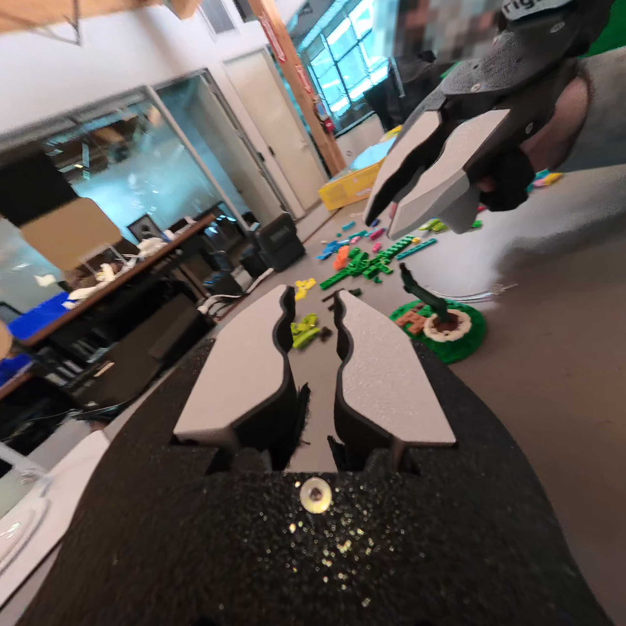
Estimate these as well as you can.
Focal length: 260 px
Could you tell me how far apart the spot at pixel (292, 228) and the spot at pixel (55, 226) really are?
a. 17 cm
b. 139 cm
c. 70 cm
d. 35 cm
Answer: b. 139 cm
Could you tell me how far apart the spot at pixel (26, 138) and the spot at pixel (214, 143) really are?
a. 242 cm
b. 173 cm
Answer: a. 242 cm
Could you tell me how far apart the spot at pixel (485, 85) and the spot at pixel (167, 57) really are?
a. 822 cm
b. 488 cm
Answer: b. 488 cm
Tell which is farther away: the spot at pixel (214, 143) or the spot at pixel (167, 57).
a. the spot at pixel (167, 57)
b. the spot at pixel (214, 143)
Answer: b. the spot at pixel (214, 143)
what depth is the spot at pixel (55, 226) at
a. 234 cm
b. 449 cm
c. 63 cm
d. 122 cm
Answer: d. 122 cm
